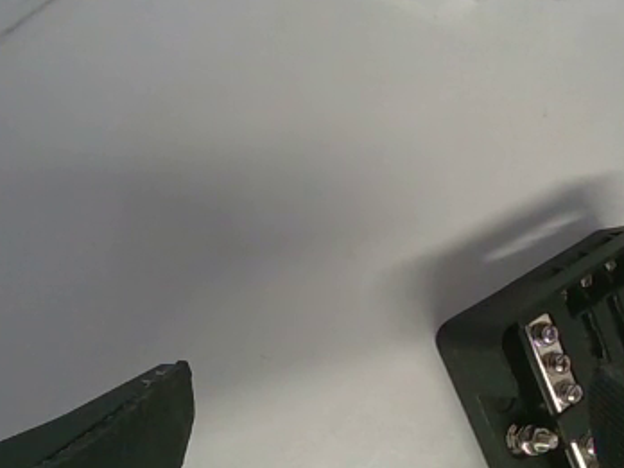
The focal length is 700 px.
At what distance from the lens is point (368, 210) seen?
0.211 meters

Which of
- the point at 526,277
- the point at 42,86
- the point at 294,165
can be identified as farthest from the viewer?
the point at 526,277

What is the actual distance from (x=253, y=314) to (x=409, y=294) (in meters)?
0.050

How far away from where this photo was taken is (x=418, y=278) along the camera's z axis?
21.5 centimetres

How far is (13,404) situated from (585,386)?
0.516 feet

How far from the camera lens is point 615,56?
0.847 feet

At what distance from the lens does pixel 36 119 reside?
18.1 centimetres

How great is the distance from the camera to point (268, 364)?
19.4cm

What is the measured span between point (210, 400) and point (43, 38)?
10.0 centimetres

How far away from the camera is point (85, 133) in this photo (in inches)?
7.28

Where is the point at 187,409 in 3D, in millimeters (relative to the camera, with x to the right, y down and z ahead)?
(-26, 38, 150)

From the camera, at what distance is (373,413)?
0.204 m

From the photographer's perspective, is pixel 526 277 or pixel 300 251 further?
pixel 526 277

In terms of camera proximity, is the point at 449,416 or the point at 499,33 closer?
the point at 449,416

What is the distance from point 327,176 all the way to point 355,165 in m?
0.010

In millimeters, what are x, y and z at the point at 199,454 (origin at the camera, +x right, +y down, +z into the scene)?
(-29, 58, 185)

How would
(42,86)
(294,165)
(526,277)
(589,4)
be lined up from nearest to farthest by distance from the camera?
(42,86)
(294,165)
(526,277)
(589,4)

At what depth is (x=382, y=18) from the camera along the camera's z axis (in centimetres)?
22.1

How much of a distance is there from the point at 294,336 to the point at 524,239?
0.288 ft

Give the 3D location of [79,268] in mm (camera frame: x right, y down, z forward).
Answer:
(-57, 9, 180)

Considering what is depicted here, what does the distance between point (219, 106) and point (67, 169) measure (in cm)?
4.3

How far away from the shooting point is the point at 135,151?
18.9 centimetres
